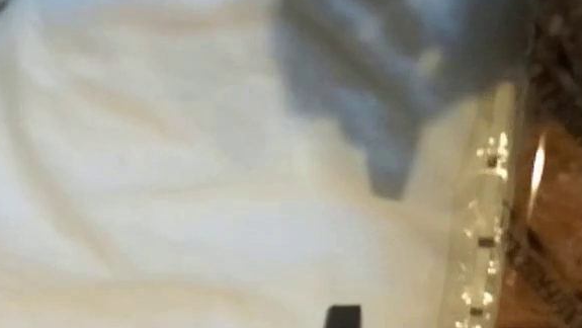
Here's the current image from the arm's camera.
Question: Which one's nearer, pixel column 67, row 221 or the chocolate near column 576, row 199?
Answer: The chocolate near column 576, row 199

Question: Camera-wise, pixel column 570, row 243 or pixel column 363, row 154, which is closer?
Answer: Pixel column 570, row 243

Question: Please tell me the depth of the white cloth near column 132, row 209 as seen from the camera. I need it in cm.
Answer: 19.4 cm

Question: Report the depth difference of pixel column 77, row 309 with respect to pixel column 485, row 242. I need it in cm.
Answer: 3.6 cm

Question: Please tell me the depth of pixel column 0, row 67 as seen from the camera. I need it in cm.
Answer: 17.9 cm

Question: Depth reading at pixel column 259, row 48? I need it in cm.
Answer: 16.9 cm

